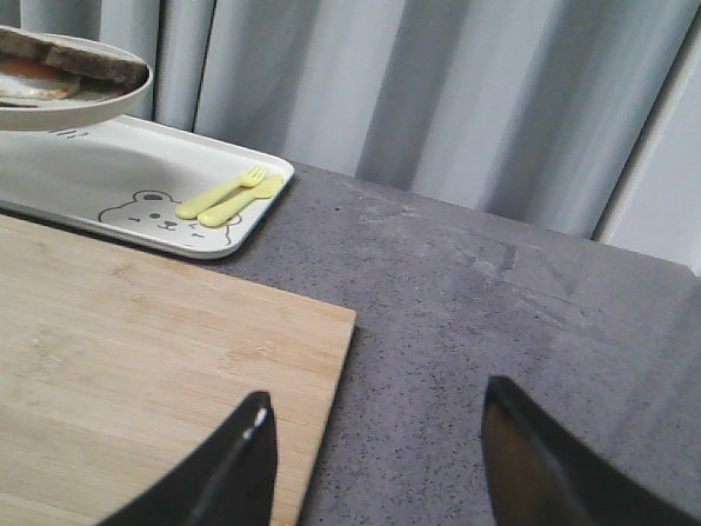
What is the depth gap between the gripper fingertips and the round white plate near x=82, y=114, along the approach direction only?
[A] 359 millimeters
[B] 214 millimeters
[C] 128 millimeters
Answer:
[A] 359 millimeters
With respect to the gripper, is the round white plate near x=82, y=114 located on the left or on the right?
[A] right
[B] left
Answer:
[B] left
